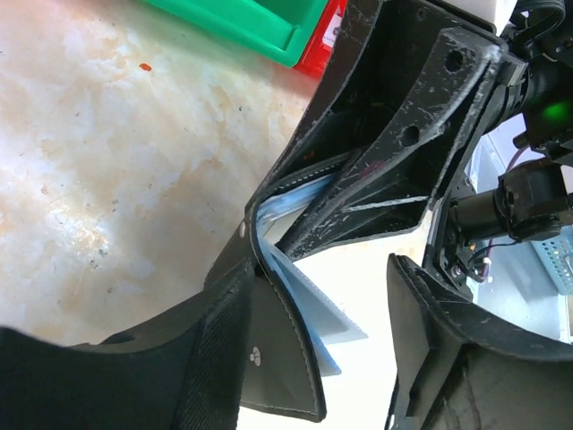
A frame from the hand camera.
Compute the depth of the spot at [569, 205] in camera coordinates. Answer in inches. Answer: 14.7 in
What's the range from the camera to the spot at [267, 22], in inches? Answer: 10.8 in
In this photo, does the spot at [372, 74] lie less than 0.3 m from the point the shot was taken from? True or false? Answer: True
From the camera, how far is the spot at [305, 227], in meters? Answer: 0.175 m
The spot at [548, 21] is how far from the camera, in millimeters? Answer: 173 mm
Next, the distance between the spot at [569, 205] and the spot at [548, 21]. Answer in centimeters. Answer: 27.5 cm
